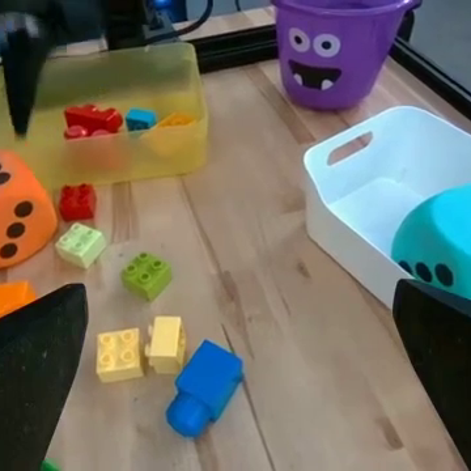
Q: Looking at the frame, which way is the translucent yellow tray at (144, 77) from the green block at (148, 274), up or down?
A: Up
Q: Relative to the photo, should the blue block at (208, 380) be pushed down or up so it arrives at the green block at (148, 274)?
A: Up
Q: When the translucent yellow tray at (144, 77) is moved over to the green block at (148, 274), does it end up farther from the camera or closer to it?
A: Closer
